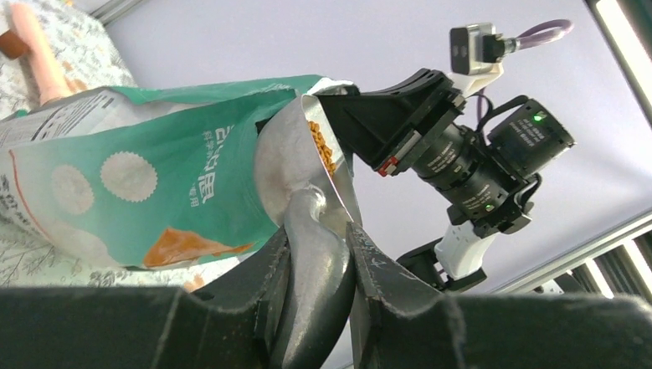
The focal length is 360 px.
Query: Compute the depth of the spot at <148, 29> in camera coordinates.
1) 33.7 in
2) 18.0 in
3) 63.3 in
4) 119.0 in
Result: 1)
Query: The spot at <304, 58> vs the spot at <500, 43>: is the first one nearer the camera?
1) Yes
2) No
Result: 2)
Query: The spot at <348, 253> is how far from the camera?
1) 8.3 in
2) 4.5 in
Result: 2)
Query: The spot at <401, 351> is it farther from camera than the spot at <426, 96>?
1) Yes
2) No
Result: 2)
